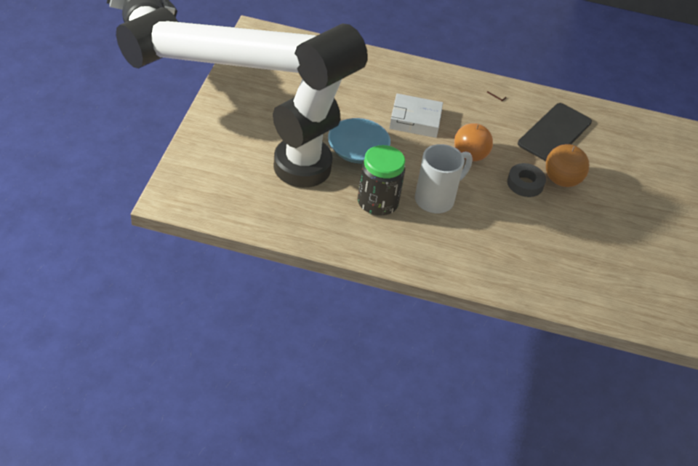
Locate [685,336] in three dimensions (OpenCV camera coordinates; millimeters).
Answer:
(526, 162, 1602)

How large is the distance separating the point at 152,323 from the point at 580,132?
3.752 ft

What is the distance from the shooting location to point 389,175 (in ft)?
5.39

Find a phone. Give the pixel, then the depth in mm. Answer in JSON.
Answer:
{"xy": [554, 130], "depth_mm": 1892}

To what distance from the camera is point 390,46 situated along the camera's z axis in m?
3.29

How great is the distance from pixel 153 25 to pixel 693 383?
1592 millimetres

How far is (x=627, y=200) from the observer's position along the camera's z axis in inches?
70.75

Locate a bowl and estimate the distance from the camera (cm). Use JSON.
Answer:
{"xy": [357, 138], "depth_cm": 183.2}

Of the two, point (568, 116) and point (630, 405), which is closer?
point (568, 116)

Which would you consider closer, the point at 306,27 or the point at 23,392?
the point at 23,392

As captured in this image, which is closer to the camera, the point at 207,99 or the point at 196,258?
the point at 207,99

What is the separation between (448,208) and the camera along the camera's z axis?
5.687 feet

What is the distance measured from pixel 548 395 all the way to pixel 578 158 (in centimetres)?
85.7

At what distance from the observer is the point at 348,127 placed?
6.003 ft

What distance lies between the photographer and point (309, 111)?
1626 mm

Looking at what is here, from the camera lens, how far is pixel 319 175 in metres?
1.73

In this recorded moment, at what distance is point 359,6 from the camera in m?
3.42

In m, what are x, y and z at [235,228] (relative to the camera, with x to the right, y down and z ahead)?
(-0.184, -0.007, 1.664)

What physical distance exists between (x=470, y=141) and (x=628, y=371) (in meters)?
1.00
